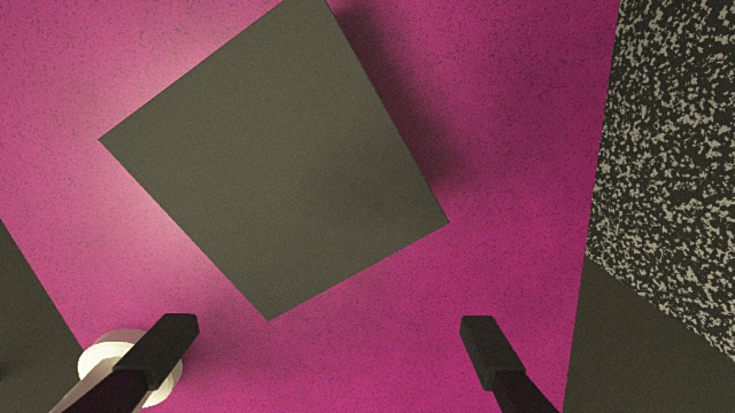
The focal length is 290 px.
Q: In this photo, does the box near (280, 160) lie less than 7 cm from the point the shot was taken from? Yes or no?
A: no
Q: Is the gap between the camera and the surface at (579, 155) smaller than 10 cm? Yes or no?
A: no
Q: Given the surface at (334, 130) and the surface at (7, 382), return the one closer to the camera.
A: surface at (334, 130)
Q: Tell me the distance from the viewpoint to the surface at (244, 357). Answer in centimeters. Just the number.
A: 31.4
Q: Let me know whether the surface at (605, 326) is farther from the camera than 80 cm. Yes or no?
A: yes
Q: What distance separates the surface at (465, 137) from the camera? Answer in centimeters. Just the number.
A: 24.0
